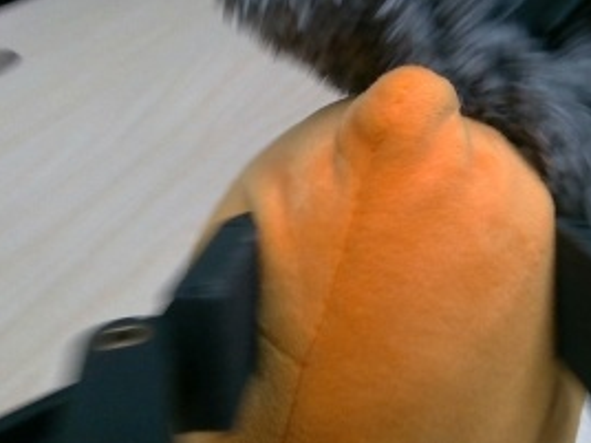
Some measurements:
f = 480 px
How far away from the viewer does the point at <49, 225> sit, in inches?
11
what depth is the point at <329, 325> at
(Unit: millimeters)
76
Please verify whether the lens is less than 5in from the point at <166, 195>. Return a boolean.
false
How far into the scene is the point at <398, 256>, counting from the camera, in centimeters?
7
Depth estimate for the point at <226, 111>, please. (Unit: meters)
0.34
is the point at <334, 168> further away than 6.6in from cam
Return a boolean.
false
